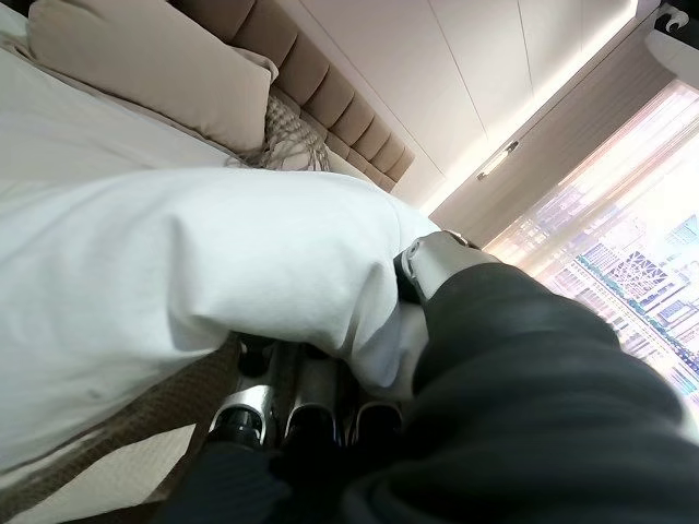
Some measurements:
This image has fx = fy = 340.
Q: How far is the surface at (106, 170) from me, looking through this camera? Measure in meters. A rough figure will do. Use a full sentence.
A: The depth of the surface at (106, 170) is 0.54 m.
